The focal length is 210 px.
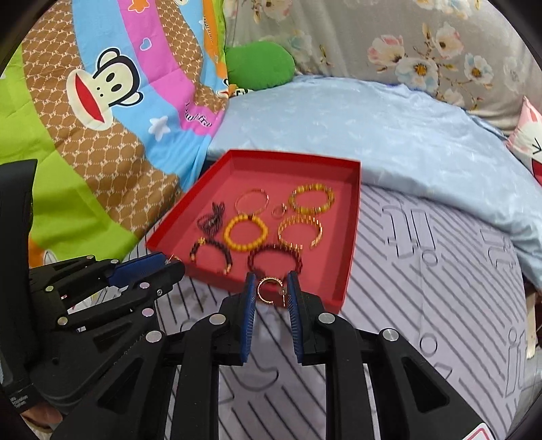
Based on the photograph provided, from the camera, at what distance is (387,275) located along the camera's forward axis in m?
0.220

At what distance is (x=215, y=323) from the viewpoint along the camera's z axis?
73 mm

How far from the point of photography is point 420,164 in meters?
0.307

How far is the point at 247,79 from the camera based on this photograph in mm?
729

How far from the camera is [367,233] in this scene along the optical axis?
0.872 ft

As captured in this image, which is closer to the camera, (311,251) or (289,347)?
(289,347)

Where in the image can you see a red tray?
(352, 217)

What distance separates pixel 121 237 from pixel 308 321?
0.355 metres

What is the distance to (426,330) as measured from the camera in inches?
6.40

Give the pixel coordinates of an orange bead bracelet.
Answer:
[246,232]

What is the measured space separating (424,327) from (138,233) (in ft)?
1.445

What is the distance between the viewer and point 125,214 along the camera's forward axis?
323mm

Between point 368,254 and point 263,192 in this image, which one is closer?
point 368,254

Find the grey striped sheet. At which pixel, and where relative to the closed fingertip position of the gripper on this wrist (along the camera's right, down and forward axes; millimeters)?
(423, 270), offset (191, 18, 82)

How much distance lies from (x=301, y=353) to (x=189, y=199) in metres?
0.288

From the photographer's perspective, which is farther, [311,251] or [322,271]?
[311,251]

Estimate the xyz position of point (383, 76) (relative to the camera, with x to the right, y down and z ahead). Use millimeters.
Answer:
(526, -715, 694)

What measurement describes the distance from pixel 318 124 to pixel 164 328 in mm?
491

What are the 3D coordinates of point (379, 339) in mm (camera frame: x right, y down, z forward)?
(40, 41, 62)

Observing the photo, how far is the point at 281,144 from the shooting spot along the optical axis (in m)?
0.377
